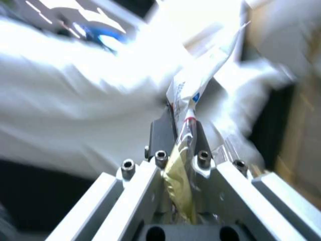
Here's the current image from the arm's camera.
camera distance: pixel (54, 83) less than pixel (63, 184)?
Yep
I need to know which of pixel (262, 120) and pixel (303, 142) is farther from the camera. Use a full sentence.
Of pixel (262, 120) and pixel (303, 142), the one farther from the camera is pixel (262, 120).
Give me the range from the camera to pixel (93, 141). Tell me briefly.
Pixel (93, 141) lies at roughly 38.3 centimeters from the camera.
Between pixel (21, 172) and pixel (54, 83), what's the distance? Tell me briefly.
The distance of pixel (21, 172) from pixel (54, 83) is about 19.5 centimeters.
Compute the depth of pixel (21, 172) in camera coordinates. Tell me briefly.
Pixel (21, 172) lies at roughly 38.4 centimeters from the camera.
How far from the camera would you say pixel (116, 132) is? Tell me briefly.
Judging by eye, pixel (116, 132) is 40.4 centimeters from the camera.
